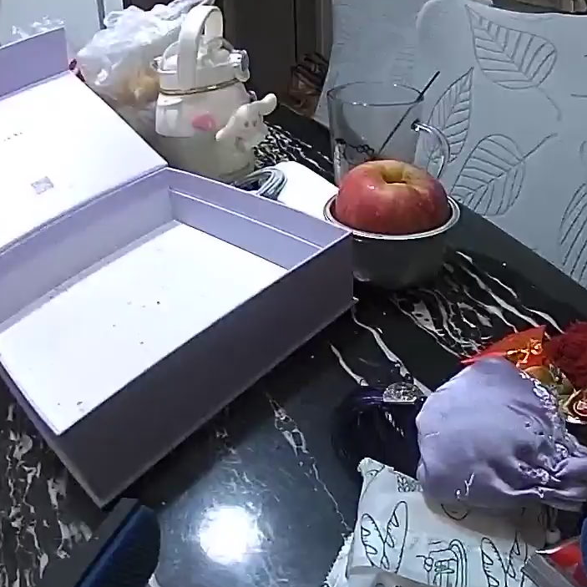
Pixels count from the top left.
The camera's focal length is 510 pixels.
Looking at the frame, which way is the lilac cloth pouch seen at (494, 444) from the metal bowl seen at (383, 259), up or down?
down
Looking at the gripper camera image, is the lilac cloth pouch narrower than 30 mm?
no
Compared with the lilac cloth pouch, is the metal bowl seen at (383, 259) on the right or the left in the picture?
left
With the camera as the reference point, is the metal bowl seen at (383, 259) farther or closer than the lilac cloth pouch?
farther
